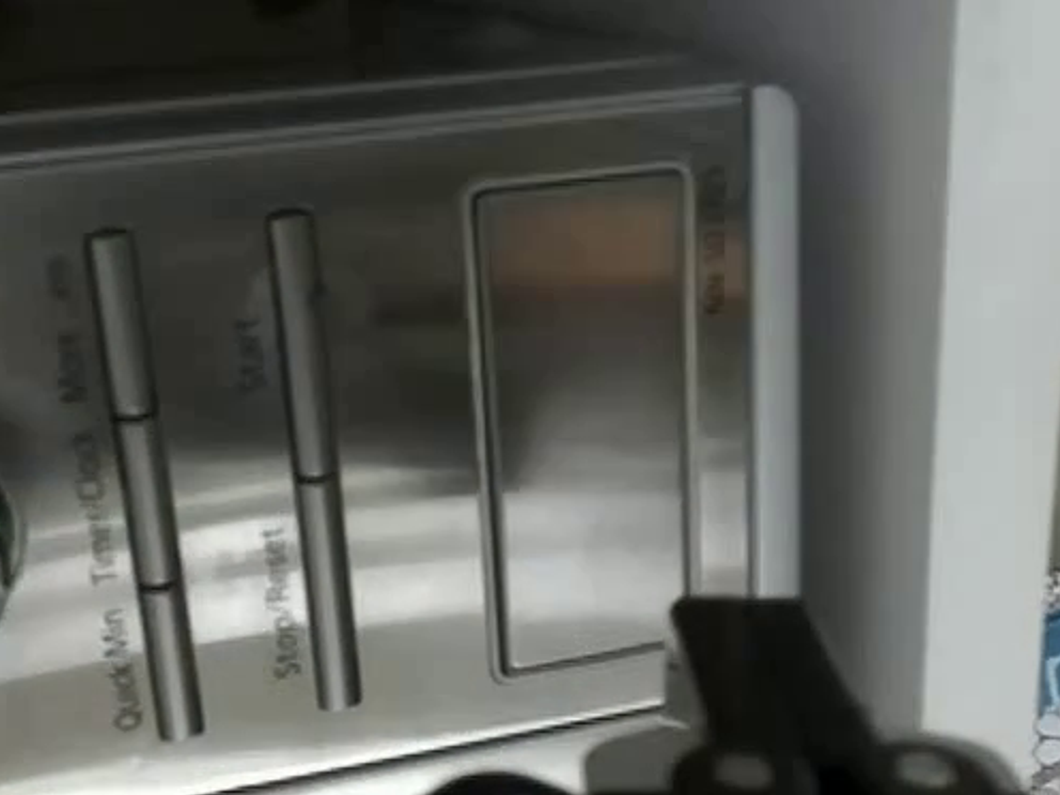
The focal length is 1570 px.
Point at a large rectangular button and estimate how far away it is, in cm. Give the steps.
Location: (586, 443)
Endpoints: (573, 173), (605, 655)
Span in the image = sqrt((605 - 573)**2 + (655 - 173)**2) = 483 px
Actual span ~ 6.5 cm
Depth = focal length * actual span / span in the image = 1570 * 6.5 / 483 = 21.1 cm
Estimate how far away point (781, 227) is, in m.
0.21
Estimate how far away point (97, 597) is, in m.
0.19
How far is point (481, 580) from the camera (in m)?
0.21
